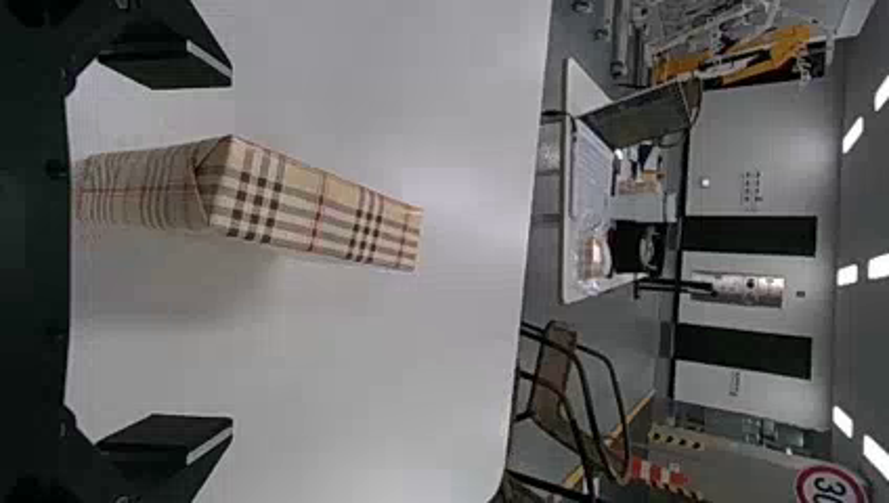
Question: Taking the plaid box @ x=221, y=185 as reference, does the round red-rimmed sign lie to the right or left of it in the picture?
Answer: right

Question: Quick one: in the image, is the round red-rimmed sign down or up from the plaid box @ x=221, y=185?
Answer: down

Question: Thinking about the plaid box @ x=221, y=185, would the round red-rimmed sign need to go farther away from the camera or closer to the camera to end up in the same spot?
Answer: closer

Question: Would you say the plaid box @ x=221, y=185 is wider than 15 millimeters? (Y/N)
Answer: Y

